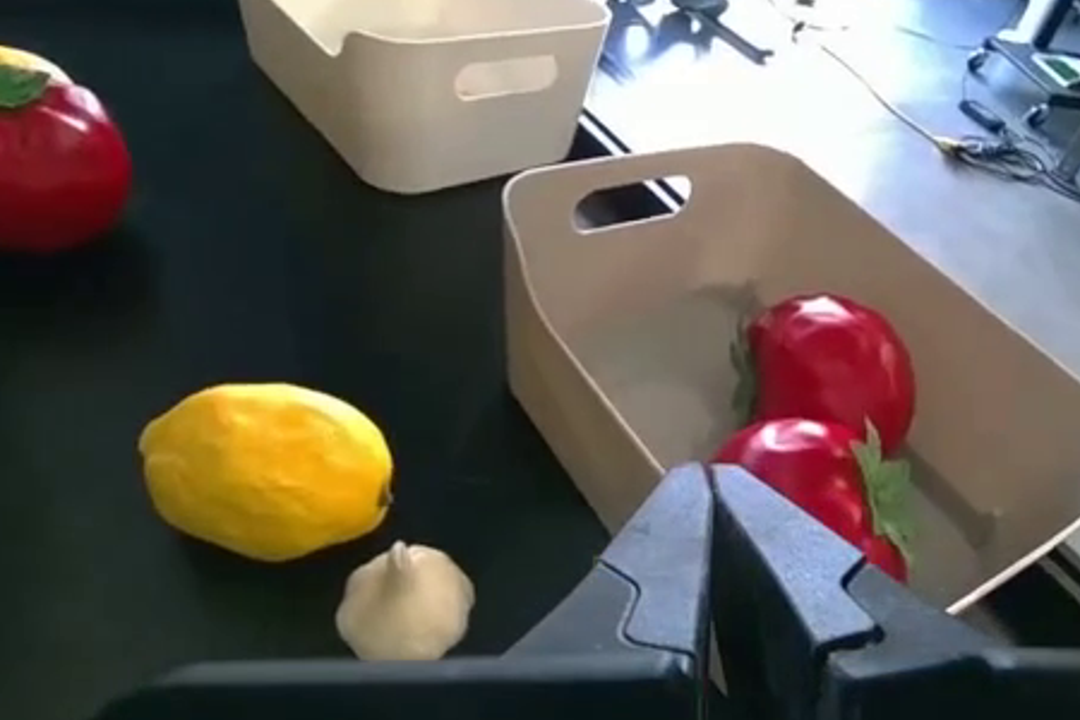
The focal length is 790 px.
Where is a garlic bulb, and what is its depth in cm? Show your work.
Pixel: (404, 598)
Edges: (342, 600), (474, 600)
Apparent size = 474 - 342 = 132 px
True size ≈ 3.5 cm
Depth = focal length · true size / apparent size = 790 · 3.5 / 132 = 20.9 cm
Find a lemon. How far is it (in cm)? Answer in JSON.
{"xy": [265, 469], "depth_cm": 20.7}
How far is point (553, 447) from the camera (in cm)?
28.3
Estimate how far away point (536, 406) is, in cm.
28.4
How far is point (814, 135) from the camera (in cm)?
260.4
